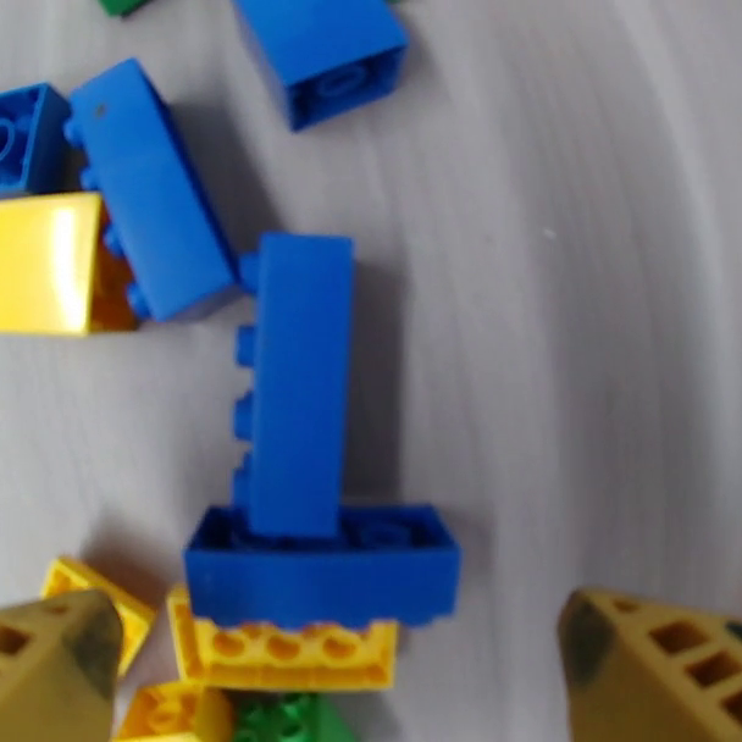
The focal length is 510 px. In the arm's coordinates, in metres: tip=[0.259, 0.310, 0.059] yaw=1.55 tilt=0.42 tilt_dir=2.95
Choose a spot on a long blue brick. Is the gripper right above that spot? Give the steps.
Long blue brick: pixel (291, 386)
Where the gripper would land: (350, 587)
Error right in the image ≈ -0.012 m
Error up in the image ≈ 0.046 m
Image right, in the arm's axes = (cos(yaw), sin(yaw)) = (cos(1.55), sin(1.55)) = (0.021, 1.000)
Image up, in the arm's axes = (-sin(yaw), cos(yaw)) = (-1.000, 0.021)
Move = error right * image right + error up * image up = -0.012 * (0.021, 1.000) + 0.046 * (-1.000, 0.021) = (-0.046, -0.011) m
Goal = tip + move = (0.259, 0.310) + (-0.046, -0.011) = (0.213, 0.299) m
Distance to move = sqrt((-0.046)^2 + (-0.011)^2) = 0.047 m
Lined up (within 0.02 m)? 0.047 >= 0.02, so no
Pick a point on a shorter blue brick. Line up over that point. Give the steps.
Shorter blue brick: pixel (321, 568)
Where the gripper would land: (350, 587)
Error right in the image ≈ -0.006 m
Error up in the image ≈ 0.006 m
Image right, in the arm's axes = (cos(yaw), sin(yaw)) = (cos(1.55), sin(1.55)) = (0.021, 1.000)
Image up, in the arm's axes = (-sin(yaw), cos(yaw)) = (-1.000, 0.021)
Move = error right * image right + error up * image up = -0.006 * (0.021, 1.000) + 0.006 * (-1.000, 0.021) = (-0.006, -0.006) m
Goal = tip + move = (0.259, 0.310) + (-0.006, -0.006) = (0.253, 0.304) m
Distance to move = sqrt((-0.006)^2 + (-0.006)^2) = 0.008 m
Lined up already (within 0.02 m)? 0.008 < 0.02, so yes
